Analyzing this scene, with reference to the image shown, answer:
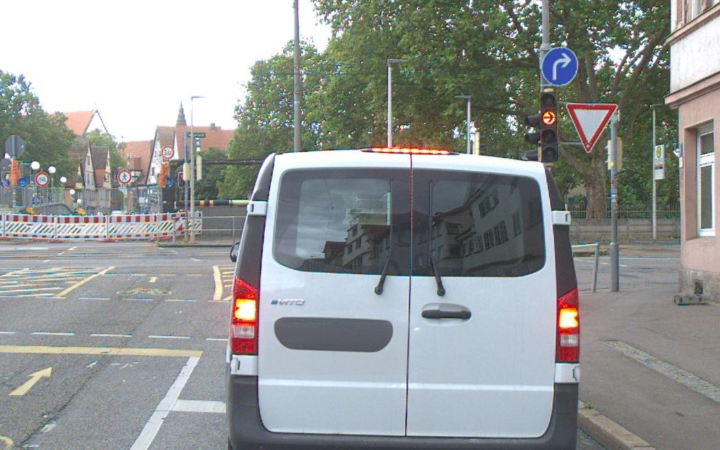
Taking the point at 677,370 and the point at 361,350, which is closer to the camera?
the point at 361,350

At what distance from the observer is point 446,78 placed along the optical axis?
1661 inches

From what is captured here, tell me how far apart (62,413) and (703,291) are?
12947mm

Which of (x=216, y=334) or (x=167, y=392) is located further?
(x=216, y=334)

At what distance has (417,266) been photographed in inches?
214

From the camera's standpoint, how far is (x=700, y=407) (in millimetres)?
8728

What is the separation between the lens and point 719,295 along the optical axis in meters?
17.4

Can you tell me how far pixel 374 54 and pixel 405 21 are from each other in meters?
5.75

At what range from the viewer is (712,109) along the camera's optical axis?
17.6 m

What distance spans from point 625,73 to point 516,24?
672 centimetres

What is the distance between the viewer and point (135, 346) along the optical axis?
12.3 m

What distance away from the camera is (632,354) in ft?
39.4

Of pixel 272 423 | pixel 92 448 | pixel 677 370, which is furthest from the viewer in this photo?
pixel 677 370

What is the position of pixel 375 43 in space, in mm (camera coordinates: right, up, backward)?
(613, 7057, -44697)

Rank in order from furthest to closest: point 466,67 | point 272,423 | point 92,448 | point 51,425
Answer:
1. point 466,67
2. point 51,425
3. point 92,448
4. point 272,423

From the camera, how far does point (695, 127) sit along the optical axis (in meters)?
19.0

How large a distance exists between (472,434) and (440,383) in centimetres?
29

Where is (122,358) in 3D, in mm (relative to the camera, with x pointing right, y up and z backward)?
(-2493, -1328, -11441)

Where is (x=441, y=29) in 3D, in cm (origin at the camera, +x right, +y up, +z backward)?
(343, 794, -4672)

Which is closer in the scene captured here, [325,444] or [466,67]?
[325,444]

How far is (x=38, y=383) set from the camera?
990cm

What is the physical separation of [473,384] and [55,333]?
8.86 metres

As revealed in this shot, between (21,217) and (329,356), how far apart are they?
140 ft
